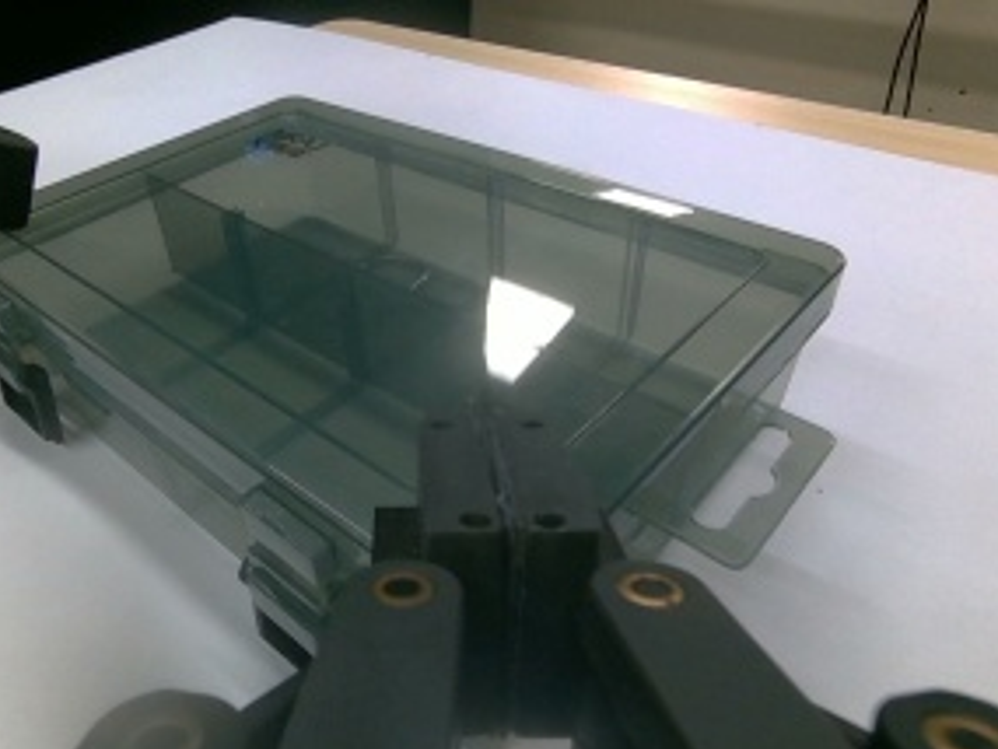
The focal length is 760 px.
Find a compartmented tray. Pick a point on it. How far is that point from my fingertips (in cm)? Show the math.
Where the fingertips would meet: at (475, 463), depth ≈ 11.2 cm
Compartmented tray: at (320, 271), depth ≈ 20.7 cm
Forward = object depth - fingertip depth = 20.7 - 11.2 = 9.5 cm
Right of the fingertips ≈ -3.5 cm
Down from the fingertips ≈ -4.7 cm
Distance = √(forward² + right² + down²) = √(9.5² + (-3.5)² + (-4.7)²) = 11.2 cm
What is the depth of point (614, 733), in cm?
6.7
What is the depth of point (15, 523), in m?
0.19
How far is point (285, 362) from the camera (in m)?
0.23
